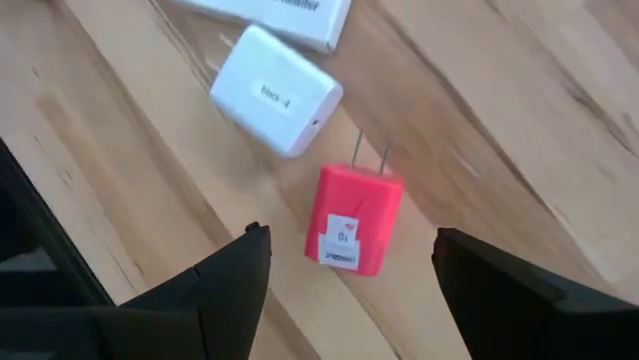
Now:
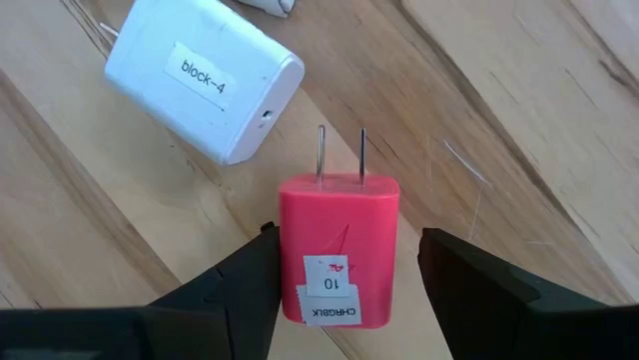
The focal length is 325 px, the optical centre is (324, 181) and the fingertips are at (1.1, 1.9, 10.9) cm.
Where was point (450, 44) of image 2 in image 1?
[452, 75]
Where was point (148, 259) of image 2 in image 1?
[218, 231]
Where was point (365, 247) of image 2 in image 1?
[372, 216]
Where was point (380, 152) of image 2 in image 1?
[399, 155]
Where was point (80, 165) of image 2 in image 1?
[175, 158]
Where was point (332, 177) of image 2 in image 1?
[360, 168]
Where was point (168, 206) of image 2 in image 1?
[237, 192]
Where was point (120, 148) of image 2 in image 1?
[205, 148]
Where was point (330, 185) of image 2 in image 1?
[358, 171]
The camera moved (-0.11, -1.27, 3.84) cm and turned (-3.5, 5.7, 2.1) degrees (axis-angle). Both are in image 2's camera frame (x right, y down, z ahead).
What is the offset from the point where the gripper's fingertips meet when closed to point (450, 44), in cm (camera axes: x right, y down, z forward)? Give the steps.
Match in image 1: (452, 75)
Lens distortion: small
Corrected for the turn = (452, 75) rotated by (3.5, -5.7, -2.1) degrees = (414, 52)
Parallax in x = 414 - 450 = -36 px
Pixels from centre = 414 - 324 = 90 px
Depth = (focal length · move right - pixels from centre · move ahead) / parallax = (325 · (-0.11) - 90 · 3.84) / (-36) = (-35.75 - 345.6) / (-36) = -381.35 / (-36) = 10.6 cm
Right of the camera = (x - centre x) · depth / focal length = (450 - 324) · 10.6 / 325 = 4.1 cm
Down from the camera = (y - centre y) · depth / focal length = (44 - 181) · 10.6 / 325 = -4.5 cm
From the fingertips = (right, down, depth) - fingertips = (4.1, -4.5, 10.6) - (1.1, 1.9, 10.9) = (3.0, -6.4, -0.3) cm
Would closing now pinch that exact spot? no
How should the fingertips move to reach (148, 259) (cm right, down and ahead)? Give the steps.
Match in image 1: (218, 231)
Lens distortion: small
Corrected for the turn = (218, 231) rotated by (3.5, -5.7, -2.1) degrees = (184, 217)
Parallax in y = 217 - 259 = -42 px
Pixels from centre = 217 - 181 = 36 px
Depth = (focal length · move down - pixels from centre · move ahead) / parallax = (325 · (-1.27) - 36 · 3.84) / (-42) = (-412.75 - 138.24) / (-42) = -550.99 / (-42) = 13.1 cm
Right of the camera = (x - centre x) · depth / focal length = (148 - 324) · 13.1 / 325 = -7.1 cm
Down from the camera = (y - centre y) · depth / focal length = (259 - 181) · 13.1 / 325 = 3.1 cm
From the fingertips = (right, down, depth) - fingertips = (-7.1, 3.1, 13.1) - (1.1, 1.9, 10.9) = (-8.2, 1.2, 2.2) cm
Would closing now pinch that exact spot? no
